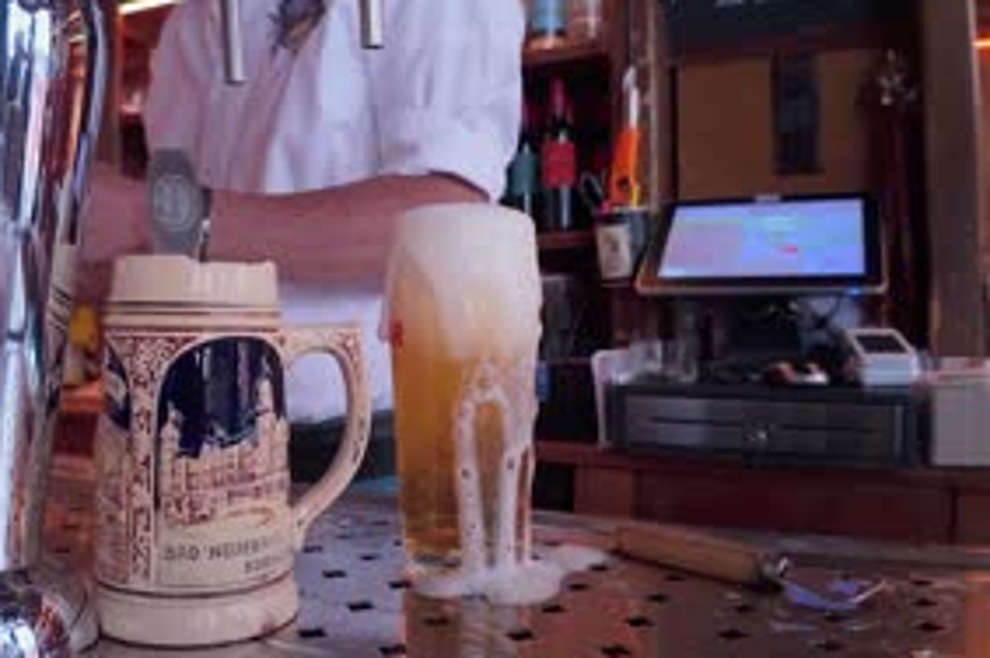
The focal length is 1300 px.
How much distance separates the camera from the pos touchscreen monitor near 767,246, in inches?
That's 64.4in.
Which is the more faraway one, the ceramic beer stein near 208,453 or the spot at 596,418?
It would be the spot at 596,418.
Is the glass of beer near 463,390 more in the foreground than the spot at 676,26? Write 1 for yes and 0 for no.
1
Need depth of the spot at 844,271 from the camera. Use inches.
The depth is 61.4in.
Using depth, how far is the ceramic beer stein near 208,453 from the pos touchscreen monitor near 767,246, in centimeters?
The distance is about 123.7cm.
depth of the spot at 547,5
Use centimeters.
191.5cm or so.
